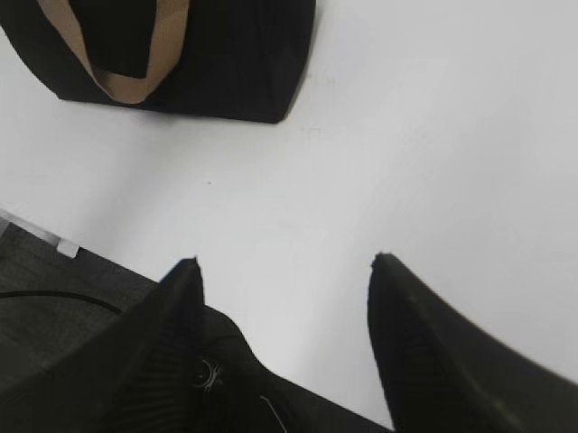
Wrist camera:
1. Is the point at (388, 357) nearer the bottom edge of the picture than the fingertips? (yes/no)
yes
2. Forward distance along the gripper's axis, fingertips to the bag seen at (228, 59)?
approx. 10.4 in
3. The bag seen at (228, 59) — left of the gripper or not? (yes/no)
yes
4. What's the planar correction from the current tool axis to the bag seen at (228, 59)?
1.6 in left; 1.2 in up
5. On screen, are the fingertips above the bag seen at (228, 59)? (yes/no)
no
